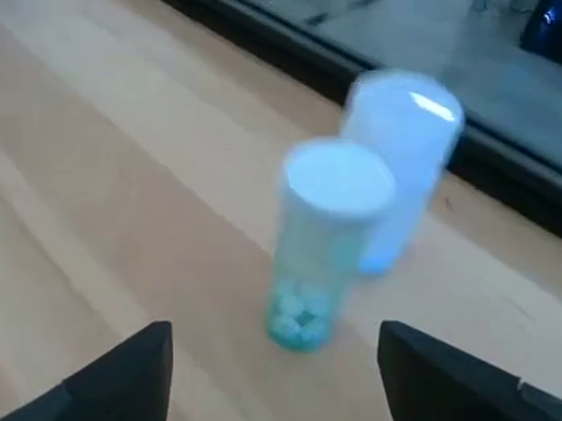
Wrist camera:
**alignment move for the green-tinted medicine bottle at x=322, y=244, in centimetres? Roughly is fine. Write numbers in words.**
Right: one centimetre and up: two centimetres

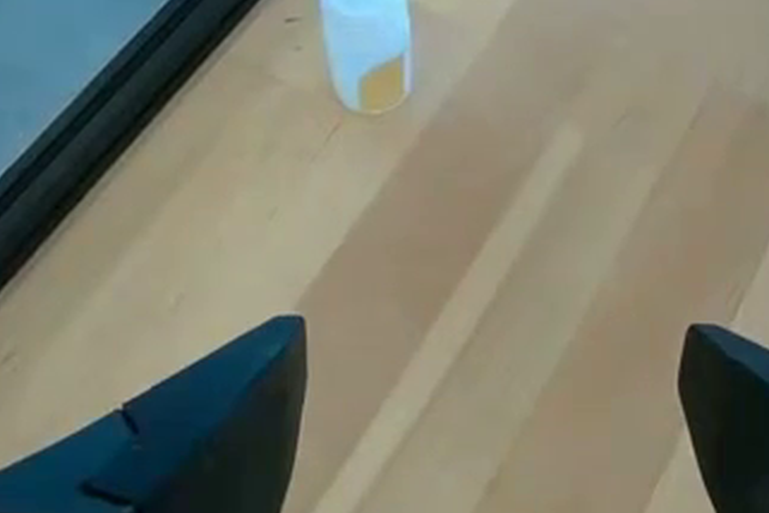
**alignment move for the small bottle, in centimetres? Roughly is fine. Write numbers in words.**
Left: three centimetres and up: two centimetres

